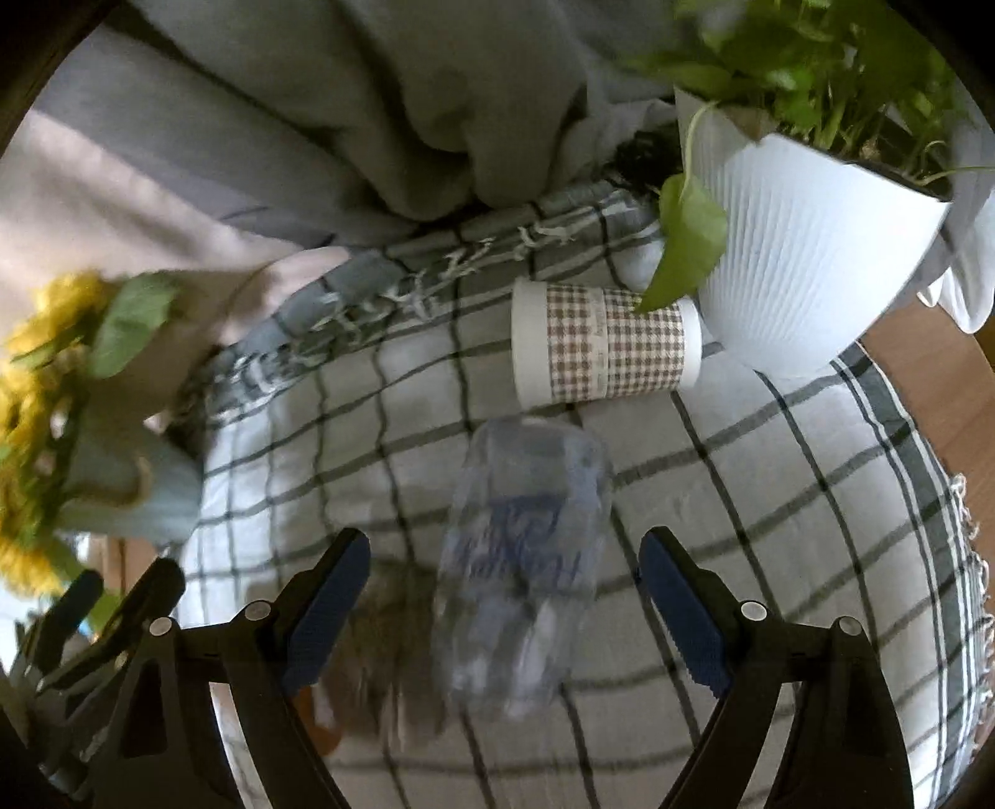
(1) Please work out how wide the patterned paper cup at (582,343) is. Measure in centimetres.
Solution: About 5.4 cm across.
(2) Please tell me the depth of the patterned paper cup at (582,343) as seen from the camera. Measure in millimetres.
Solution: It's about 170 mm away.
